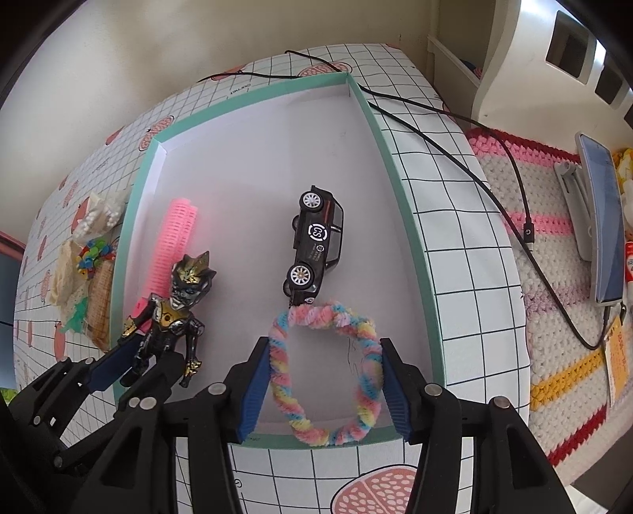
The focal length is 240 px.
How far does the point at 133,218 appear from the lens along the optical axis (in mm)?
174

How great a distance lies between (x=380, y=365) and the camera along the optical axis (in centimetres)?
10.2

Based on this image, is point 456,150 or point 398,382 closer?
point 398,382

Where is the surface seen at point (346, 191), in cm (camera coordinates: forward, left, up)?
(16.5, -1.8, 6.2)

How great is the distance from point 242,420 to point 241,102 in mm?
266

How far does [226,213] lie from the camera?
0.177 m

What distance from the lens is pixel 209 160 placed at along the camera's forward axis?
198 mm

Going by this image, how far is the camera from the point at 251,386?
8.2 cm

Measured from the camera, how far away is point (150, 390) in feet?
0.314

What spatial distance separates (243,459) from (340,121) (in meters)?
0.283

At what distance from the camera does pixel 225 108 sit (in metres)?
0.194

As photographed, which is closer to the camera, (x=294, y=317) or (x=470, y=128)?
(x=294, y=317)

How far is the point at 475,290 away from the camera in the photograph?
13.7 cm

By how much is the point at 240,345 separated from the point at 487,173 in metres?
0.239

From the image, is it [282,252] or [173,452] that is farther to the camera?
[282,252]

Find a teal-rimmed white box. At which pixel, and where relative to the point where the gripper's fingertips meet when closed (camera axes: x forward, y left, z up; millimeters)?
[405,237], offset (12, -50, 62)

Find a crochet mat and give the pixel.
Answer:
[554, 316]

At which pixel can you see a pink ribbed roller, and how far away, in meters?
(178, 233), 0.158 meters

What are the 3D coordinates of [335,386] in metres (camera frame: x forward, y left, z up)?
(0.134, -0.008, -0.063)

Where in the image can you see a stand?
[575,209]

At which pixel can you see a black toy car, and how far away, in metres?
(316, 241), 0.126 metres

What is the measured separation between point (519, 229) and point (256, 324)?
0.214m

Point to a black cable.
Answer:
(507, 146)
